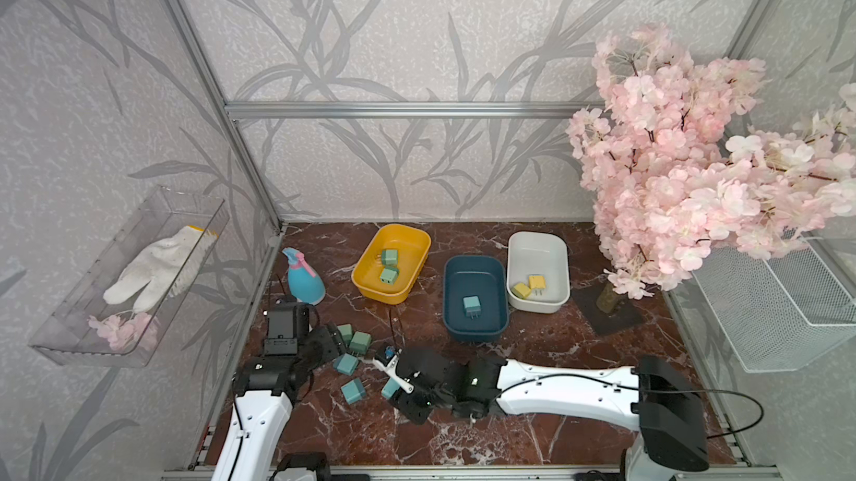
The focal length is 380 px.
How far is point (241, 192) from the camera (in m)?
1.08
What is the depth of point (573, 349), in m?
0.95
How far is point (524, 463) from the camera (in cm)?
79.0
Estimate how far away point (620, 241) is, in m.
0.66
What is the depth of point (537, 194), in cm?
120.9
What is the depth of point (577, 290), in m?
1.08
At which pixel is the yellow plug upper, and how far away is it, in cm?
(537, 283), 105.1 cm
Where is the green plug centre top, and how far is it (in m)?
(388, 275), 1.064 m
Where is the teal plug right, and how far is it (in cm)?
(472, 305), 99.9 cm
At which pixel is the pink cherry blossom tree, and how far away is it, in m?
(671, 184), 0.535 m
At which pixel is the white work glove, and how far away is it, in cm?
(165, 267), 69.4 cm
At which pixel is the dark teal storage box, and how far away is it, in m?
(475, 293), 1.020 m
